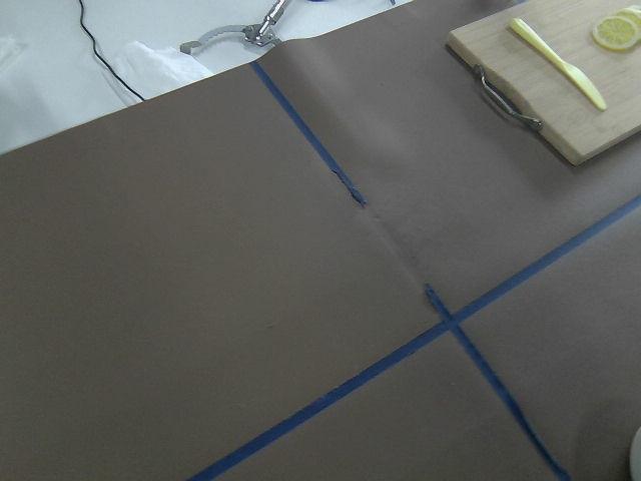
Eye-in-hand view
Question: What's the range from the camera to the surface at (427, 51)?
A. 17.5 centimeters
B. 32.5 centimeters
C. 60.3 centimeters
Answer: C

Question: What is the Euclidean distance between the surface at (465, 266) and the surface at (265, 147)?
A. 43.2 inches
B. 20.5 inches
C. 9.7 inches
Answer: C

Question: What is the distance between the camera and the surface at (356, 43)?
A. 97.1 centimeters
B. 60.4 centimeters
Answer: B

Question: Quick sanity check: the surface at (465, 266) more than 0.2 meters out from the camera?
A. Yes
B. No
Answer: A

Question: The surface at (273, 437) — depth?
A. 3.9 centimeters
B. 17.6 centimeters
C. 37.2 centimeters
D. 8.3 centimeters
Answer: C

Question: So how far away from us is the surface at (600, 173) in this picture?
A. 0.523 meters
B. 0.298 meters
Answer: A

